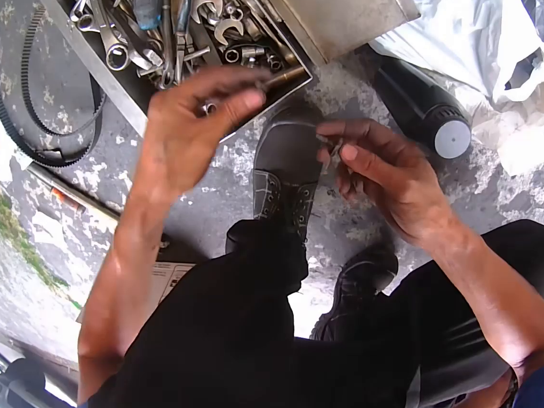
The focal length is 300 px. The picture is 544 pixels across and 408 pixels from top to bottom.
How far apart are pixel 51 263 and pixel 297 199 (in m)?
0.928

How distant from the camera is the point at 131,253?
260mm

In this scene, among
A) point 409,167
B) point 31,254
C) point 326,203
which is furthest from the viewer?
point 31,254

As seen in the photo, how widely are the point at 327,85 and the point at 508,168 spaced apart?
298 millimetres

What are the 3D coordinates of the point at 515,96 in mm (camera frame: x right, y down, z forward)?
(308, -131, 261)

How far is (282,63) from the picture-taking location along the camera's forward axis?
344mm

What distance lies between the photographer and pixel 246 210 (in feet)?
1.900

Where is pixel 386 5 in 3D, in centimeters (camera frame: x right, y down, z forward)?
(12.5, -21.5, 25.2)

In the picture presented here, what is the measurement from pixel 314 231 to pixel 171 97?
43.9cm

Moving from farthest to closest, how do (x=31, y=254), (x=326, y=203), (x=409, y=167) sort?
(x=31, y=254)
(x=326, y=203)
(x=409, y=167)

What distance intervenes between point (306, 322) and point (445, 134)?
2.233ft

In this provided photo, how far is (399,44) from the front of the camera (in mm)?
312

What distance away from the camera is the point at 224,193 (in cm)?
56.1

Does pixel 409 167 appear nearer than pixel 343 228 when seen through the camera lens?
Yes

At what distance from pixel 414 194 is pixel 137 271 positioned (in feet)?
0.908

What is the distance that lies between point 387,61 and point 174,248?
0.547 meters

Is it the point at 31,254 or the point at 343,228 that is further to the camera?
the point at 31,254

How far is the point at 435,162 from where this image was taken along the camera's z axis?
0.472m

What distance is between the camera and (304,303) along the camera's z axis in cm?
73.5

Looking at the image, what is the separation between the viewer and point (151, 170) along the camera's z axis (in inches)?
9.08

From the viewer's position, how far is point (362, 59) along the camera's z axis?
0.387m

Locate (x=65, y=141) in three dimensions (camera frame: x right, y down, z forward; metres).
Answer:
(-0.453, -0.130, 0.525)
